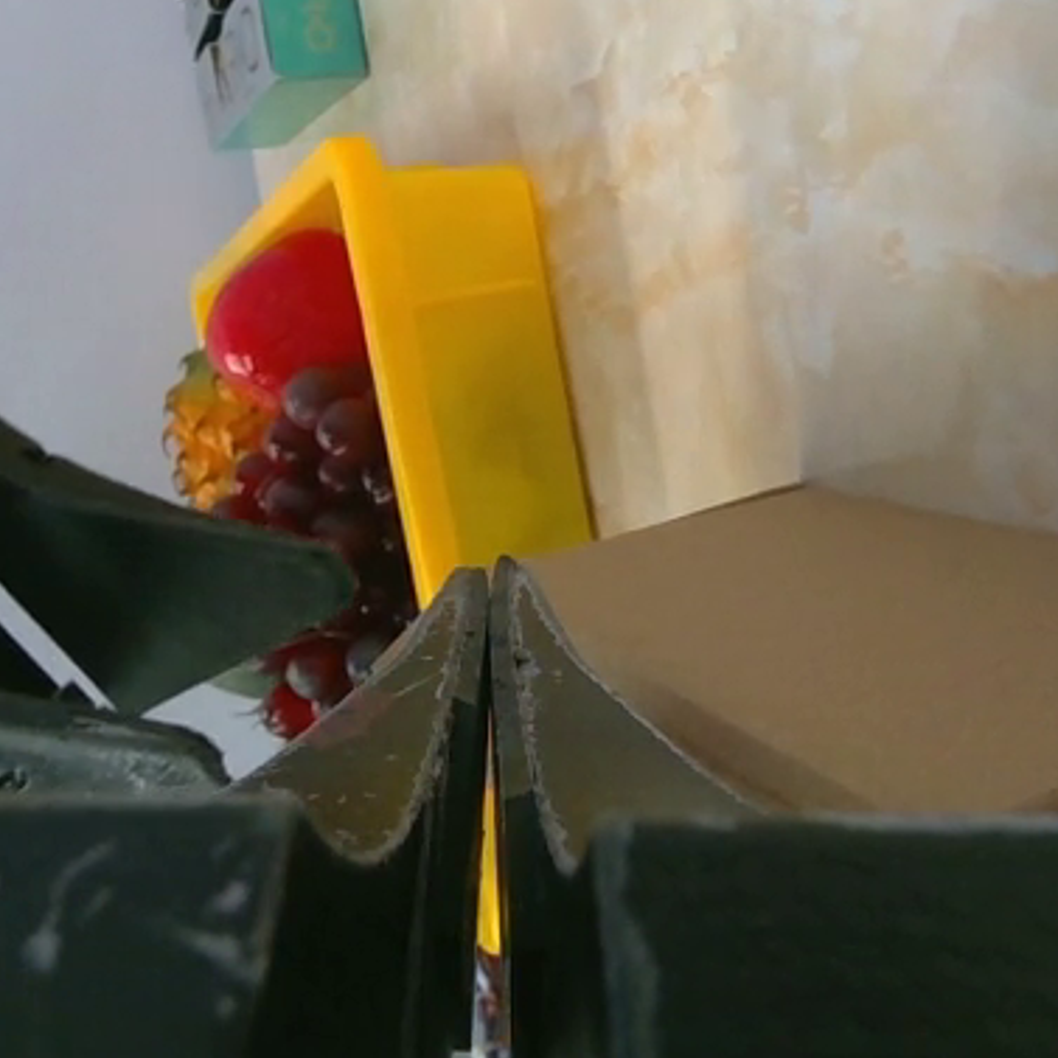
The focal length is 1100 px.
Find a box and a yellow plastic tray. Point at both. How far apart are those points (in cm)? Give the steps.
Box: at (854, 655), depth ≈ 14.6 cm
Yellow plastic tray: at (444, 239), depth ≈ 31.9 cm
Offset across the image ≈ 10.9 cm
Depth offset = 31.9 - 14.6 = 17.3 cm
Distance = √(offset across the image² + depth offset²) = √(10.9² + 17.3²) = 20.4 cm
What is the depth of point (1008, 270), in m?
0.181
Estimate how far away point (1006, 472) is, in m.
0.190
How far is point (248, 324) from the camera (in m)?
0.381
